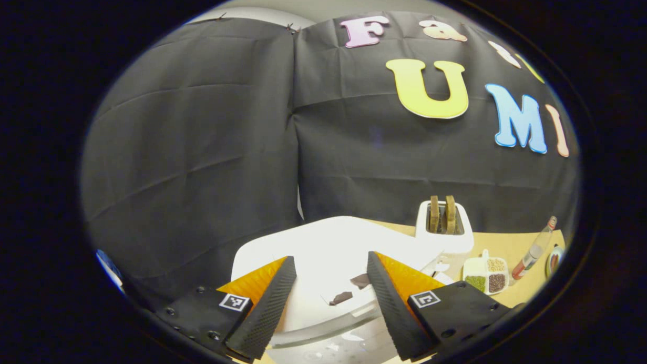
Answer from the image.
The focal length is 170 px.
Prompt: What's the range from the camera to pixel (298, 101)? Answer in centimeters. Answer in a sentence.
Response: Measured from the camera, pixel (298, 101) is 72.2 cm away.

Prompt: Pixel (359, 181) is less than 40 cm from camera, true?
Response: Nope.

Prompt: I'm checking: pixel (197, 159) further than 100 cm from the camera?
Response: Nope.

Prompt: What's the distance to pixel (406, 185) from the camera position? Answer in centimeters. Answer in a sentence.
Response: The range from the camera to pixel (406, 185) is 57.7 cm.

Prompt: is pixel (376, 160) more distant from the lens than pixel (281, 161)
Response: Nope.

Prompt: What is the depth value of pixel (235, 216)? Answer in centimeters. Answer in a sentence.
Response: The camera sees pixel (235, 216) at a depth of 59.3 cm.

